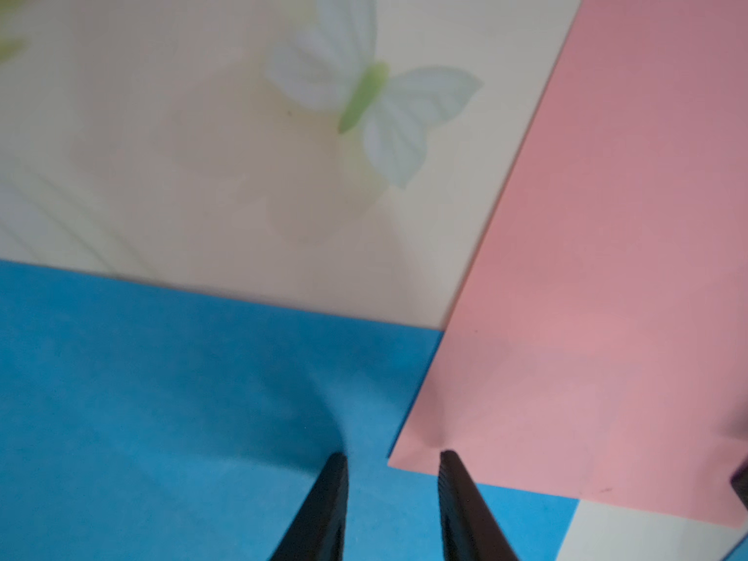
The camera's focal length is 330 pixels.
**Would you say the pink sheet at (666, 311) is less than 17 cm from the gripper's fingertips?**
yes

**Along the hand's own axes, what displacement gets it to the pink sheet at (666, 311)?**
91 mm right / 30 mm up / 33 mm forward

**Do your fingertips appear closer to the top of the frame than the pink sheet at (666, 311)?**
no

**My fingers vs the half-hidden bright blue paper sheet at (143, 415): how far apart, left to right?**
63 mm left

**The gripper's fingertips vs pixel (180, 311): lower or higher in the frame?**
lower

